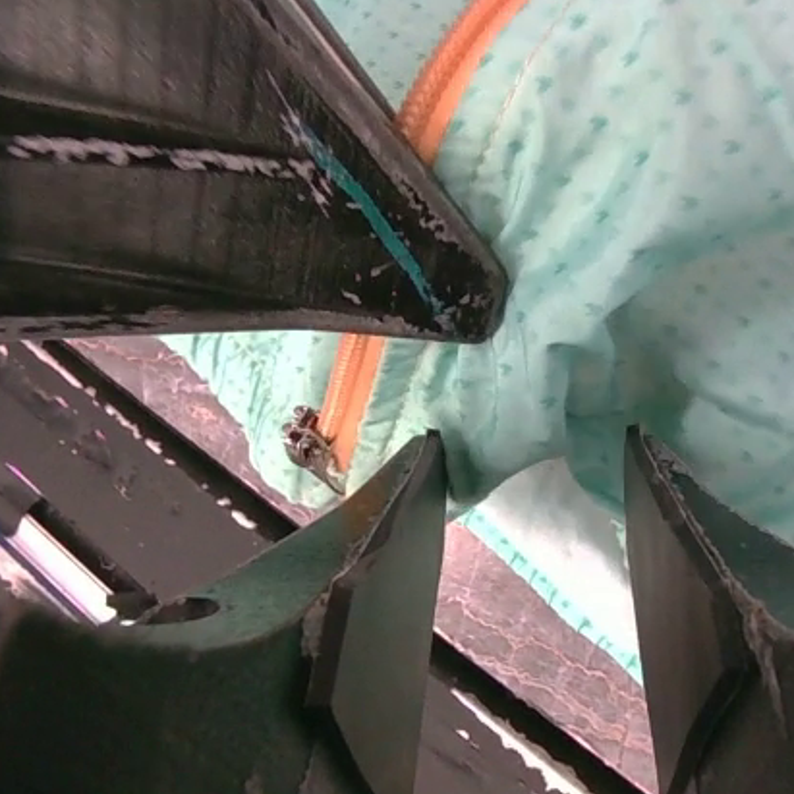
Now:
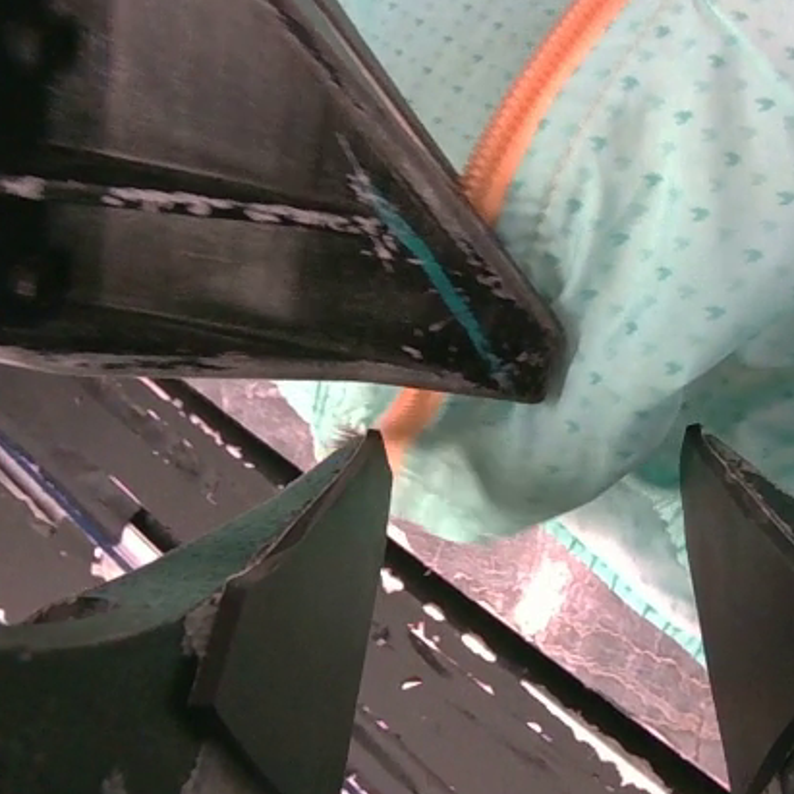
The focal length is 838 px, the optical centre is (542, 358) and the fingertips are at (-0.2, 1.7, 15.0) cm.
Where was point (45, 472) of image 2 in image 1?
out of view
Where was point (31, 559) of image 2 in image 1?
out of view
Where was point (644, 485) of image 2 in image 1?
[592, 498]
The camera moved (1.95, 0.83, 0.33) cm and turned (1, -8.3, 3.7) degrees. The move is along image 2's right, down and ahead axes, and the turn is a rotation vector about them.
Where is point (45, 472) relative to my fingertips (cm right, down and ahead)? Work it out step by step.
Same point in image 1: out of view, so can't triangulate
Estimated depth ≈ 31.7 cm
Right of the camera ≈ -19.0 cm
Down from the camera ≈ 4.3 cm
From the fingertips = (right, down, depth) - fingertips = (-19.0, 4.3, 31.7) - (-0.2, 1.7, 15.0) = (-18.8, 2.6, 16.7) cm
Would the fingertips close on that exact spot? no
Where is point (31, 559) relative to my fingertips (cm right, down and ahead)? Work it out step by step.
Same point in image 1: out of view, so can't triangulate
Estimated depth ≈ 31.4 cm
Right of the camera ≈ -19.4 cm
Down from the camera ≈ 7.6 cm
From the fingertips = (right, down, depth) - fingertips = (-19.4, 7.6, 31.4) - (-0.2, 1.7, 15.0) = (-19.2, 5.9, 16.4) cm
Would the fingertips close on that exact spot? no
